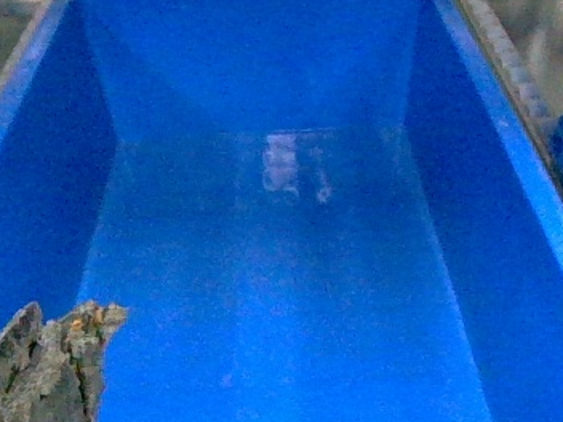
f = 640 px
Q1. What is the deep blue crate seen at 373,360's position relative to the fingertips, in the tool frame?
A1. Right 31 mm, then down 294 mm, then forward 283 mm.

